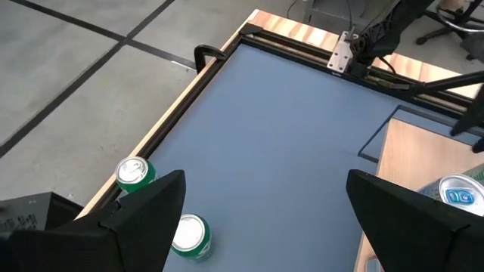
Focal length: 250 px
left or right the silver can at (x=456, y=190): Right.
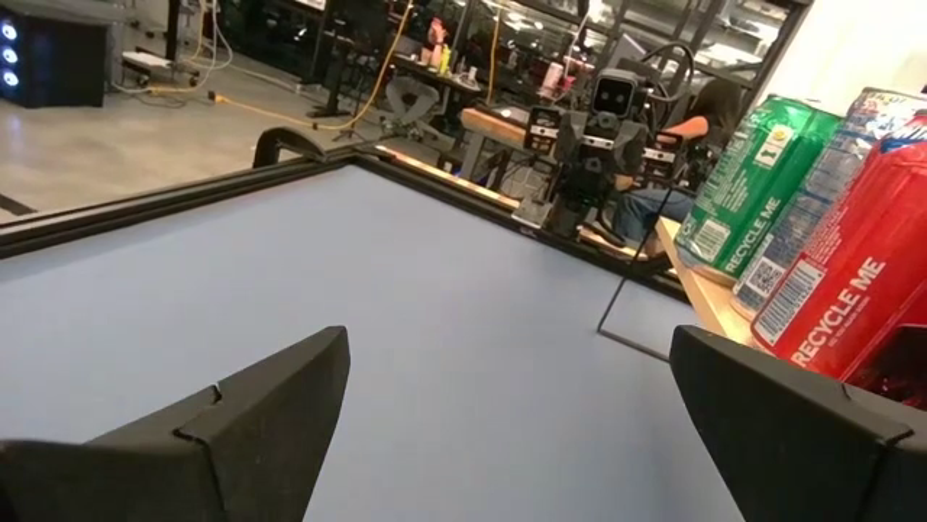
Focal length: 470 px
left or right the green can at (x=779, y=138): Right.
